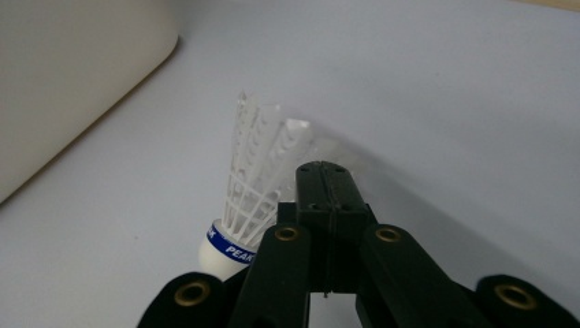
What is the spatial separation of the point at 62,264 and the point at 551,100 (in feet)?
0.91

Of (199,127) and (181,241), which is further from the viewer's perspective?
(199,127)

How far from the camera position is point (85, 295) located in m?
0.16

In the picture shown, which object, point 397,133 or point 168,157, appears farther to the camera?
point 168,157

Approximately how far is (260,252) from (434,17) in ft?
0.59

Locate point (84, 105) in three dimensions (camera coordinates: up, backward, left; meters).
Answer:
(0.042, -0.215, 0.149)

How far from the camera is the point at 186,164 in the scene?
7.39 inches

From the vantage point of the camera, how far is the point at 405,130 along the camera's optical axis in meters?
0.15

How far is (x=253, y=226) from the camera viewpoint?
140 mm

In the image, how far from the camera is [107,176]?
0.680ft

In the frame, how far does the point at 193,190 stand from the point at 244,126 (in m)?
0.05

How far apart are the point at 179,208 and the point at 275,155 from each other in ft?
0.22

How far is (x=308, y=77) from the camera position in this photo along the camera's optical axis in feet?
0.62

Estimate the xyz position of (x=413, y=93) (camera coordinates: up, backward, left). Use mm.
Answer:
(37, -157, -66)

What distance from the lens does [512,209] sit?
0.383 ft

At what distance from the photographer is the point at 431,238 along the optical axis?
12.2 cm

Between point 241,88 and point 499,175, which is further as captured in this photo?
point 241,88
